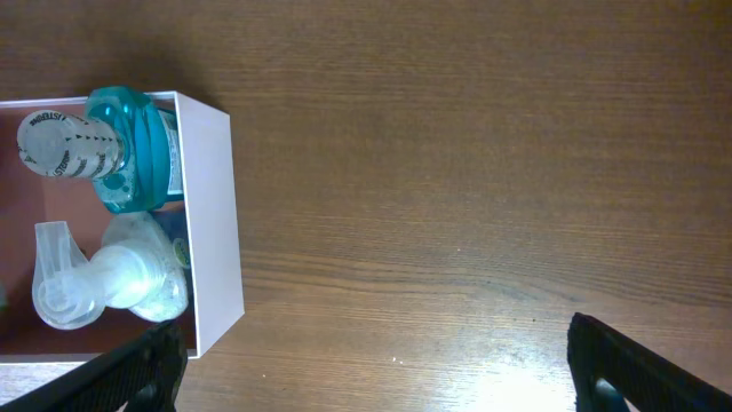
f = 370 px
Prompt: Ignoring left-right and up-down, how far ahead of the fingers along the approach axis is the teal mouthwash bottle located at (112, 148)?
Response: Approximately 12.2 centimetres.

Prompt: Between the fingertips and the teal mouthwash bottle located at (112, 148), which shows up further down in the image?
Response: The fingertips.

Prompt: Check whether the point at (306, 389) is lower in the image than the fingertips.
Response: Yes.

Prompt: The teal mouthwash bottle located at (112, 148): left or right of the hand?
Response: Left.

